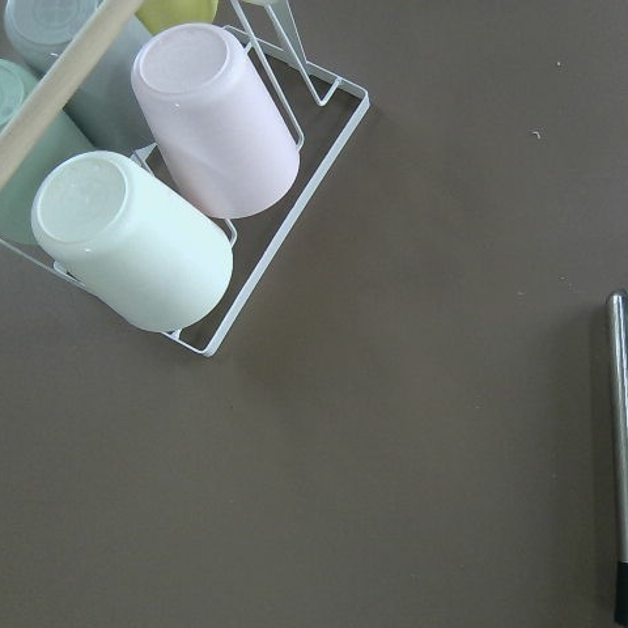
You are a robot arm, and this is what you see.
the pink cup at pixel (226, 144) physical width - 6.3 centimetres
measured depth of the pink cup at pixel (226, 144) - 31.0 centimetres
